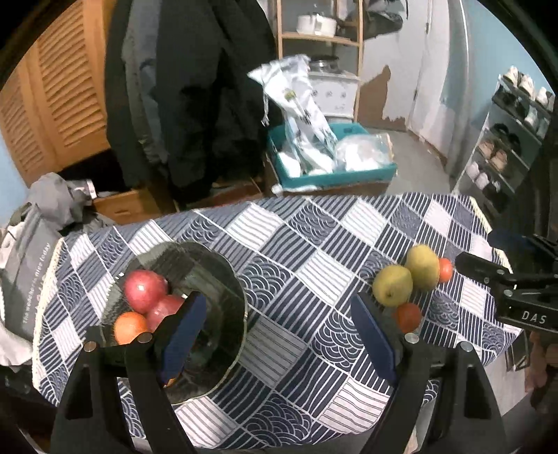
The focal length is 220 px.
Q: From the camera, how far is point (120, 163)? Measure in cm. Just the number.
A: 48.2
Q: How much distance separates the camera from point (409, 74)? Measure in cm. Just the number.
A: 109.6
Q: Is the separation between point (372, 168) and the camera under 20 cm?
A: No
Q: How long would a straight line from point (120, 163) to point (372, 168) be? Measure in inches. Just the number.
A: 28.4
